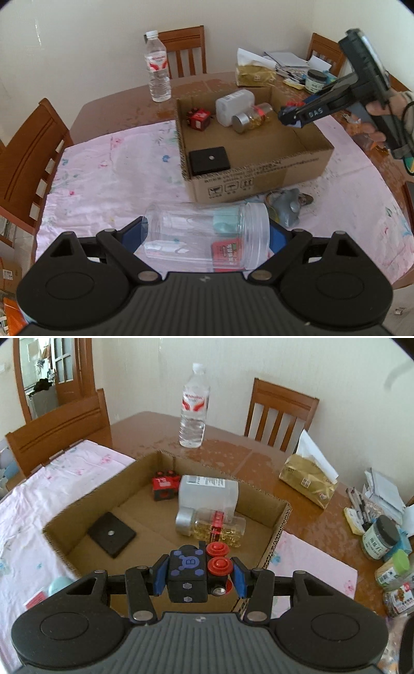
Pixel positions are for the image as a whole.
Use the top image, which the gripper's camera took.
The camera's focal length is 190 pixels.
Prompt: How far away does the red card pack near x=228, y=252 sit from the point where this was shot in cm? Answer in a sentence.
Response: The red card pack near x=228, y=252 lies at roughly 12.7cm from the camera.

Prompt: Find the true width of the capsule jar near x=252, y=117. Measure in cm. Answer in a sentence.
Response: Width-wise, the capsule jar near x=252, y=117 comes in at 4.1cm.

